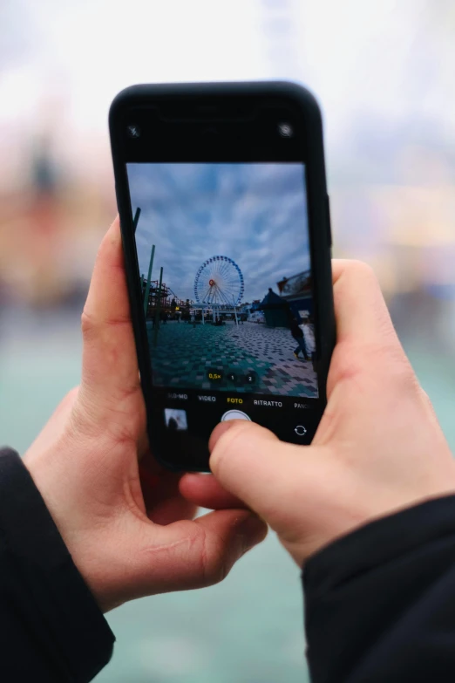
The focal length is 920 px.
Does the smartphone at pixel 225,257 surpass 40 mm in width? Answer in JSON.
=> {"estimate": true}
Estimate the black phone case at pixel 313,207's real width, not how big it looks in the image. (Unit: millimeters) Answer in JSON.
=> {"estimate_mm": 77}
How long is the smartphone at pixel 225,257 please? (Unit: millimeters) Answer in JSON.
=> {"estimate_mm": 149}
